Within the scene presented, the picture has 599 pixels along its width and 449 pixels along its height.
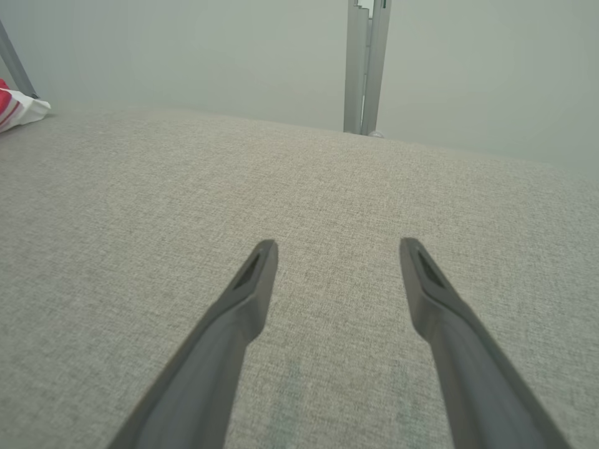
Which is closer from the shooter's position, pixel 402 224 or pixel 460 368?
pixel 460 368

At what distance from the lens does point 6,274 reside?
19.1 centimetres

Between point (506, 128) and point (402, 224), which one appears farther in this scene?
point (506, 128)

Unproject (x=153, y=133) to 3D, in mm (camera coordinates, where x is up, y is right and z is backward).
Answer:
(97, -155, -338)

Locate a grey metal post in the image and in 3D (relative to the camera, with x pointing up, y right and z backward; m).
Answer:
(359, 68), at (0.281, 0.107, -0.538)

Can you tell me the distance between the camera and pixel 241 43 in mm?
573

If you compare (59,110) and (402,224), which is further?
(59,110)

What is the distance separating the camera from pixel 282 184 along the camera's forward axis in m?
0.251

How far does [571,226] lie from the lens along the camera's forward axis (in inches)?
8.10

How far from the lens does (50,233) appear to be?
218mm

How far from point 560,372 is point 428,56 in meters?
0.510

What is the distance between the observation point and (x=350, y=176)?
25.9 cm

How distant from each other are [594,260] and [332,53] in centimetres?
50.3

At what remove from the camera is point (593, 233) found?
0.200 m

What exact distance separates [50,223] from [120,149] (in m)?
0.111

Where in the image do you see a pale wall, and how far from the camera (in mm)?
(553, 75), 435 mm

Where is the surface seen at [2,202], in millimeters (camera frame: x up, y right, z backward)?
(17, -231, -250)

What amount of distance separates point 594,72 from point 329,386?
60.0 cm

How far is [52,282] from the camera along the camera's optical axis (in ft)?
0.608
